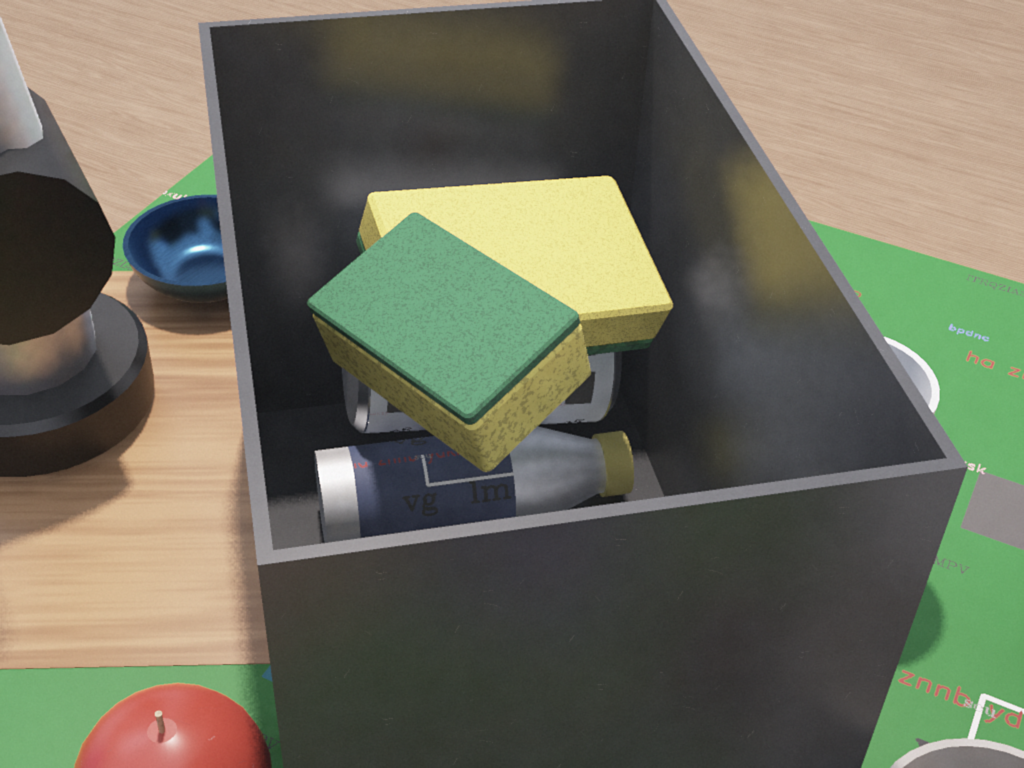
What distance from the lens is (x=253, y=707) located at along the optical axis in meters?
0.590

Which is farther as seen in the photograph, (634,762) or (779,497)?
(634,762)

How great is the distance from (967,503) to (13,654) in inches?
17.89

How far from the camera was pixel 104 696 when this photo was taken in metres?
0.592

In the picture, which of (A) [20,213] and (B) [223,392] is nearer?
(A) [20,213]

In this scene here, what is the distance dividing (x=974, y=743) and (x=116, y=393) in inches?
16.62

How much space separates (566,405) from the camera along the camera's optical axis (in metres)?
0.646

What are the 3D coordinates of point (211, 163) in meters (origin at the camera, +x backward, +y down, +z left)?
(-0.899, -0.142, 0.193)

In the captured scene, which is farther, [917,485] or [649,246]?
[649,246]

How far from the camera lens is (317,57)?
596 millimetres

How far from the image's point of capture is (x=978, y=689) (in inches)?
24.04

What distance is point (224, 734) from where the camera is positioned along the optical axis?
1.665 feet

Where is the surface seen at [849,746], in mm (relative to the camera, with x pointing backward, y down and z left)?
(-486, 126, -117)

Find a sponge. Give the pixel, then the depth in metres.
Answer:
(452, 339), 0.480 metres

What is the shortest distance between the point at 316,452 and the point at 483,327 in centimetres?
18.4

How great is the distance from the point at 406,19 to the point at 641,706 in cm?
31.0

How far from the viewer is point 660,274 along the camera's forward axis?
2.133ft

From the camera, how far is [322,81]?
60.4 centimetres
